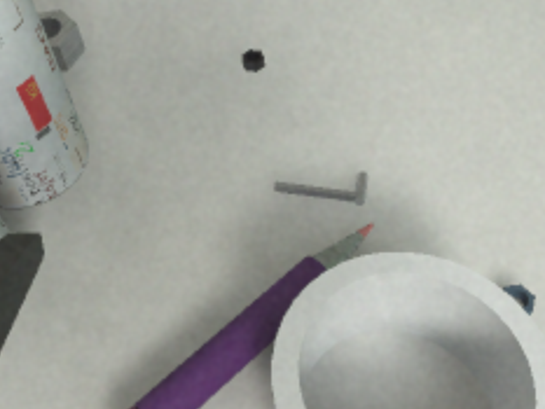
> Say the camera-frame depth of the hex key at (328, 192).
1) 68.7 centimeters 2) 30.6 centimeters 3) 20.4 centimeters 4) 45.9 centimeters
2
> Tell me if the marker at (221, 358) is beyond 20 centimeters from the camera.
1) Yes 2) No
1
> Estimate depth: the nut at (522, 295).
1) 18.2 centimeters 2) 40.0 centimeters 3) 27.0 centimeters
3
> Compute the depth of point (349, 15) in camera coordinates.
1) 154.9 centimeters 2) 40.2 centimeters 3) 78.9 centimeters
2
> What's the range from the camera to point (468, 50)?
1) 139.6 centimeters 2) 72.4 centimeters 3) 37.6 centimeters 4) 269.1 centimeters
3
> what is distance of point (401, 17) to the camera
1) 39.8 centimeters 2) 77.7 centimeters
1
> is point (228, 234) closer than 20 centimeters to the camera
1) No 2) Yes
1
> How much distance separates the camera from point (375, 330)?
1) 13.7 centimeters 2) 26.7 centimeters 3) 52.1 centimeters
2
